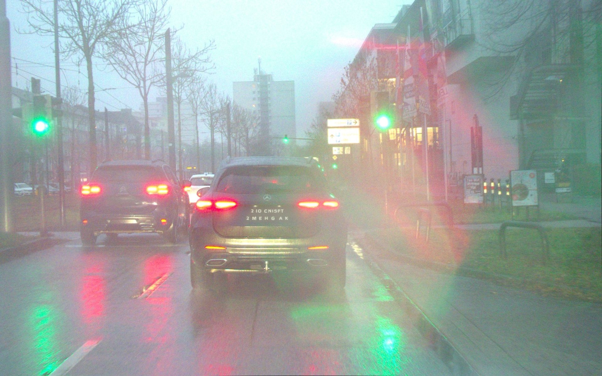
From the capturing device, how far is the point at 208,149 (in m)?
11.9

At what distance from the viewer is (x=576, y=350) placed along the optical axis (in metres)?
8.60

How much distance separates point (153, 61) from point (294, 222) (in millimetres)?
35796

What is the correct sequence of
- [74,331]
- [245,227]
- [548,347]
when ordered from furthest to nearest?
[245,227] > [74,331] > [548,347]

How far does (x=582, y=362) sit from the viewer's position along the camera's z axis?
8.18 meters

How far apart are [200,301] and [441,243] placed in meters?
6.87

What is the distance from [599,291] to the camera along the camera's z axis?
36.7 ft

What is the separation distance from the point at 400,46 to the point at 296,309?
55.6 meters

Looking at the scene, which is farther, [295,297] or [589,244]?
[589,244]

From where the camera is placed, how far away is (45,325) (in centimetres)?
1043

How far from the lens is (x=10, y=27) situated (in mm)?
21471

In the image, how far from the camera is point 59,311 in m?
11.2

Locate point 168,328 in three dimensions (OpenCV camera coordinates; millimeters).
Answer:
(-1426, 1557, 11701)

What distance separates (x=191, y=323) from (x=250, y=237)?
3.74ft

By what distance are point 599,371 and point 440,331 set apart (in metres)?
2.27

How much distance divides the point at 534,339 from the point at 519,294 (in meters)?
2.77

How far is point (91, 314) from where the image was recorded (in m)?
11.2

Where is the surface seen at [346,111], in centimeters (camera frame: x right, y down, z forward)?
(298, -451, 6676)

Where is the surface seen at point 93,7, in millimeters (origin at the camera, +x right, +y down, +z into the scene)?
(-6090, -5206, 31794)

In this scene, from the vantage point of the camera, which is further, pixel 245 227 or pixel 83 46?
pixel 83 46

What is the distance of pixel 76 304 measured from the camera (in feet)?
38.0

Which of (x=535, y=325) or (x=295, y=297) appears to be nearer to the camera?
(x=535, y=325)

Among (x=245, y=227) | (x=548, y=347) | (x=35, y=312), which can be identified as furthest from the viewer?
(x=245, y=227)
